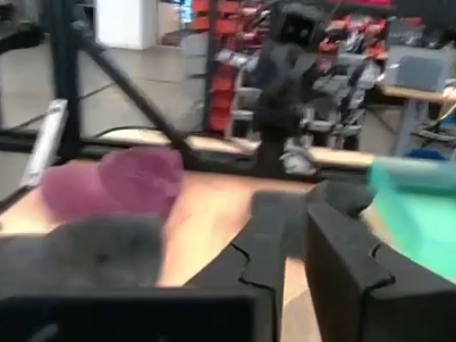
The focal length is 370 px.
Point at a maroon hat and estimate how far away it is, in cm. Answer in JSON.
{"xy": [128, 185], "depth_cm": 50.5}
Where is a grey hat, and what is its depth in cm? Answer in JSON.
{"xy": [99, 255], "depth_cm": 39.0}
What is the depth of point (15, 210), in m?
0.499
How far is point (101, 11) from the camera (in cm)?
460.9
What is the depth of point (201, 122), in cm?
274.0
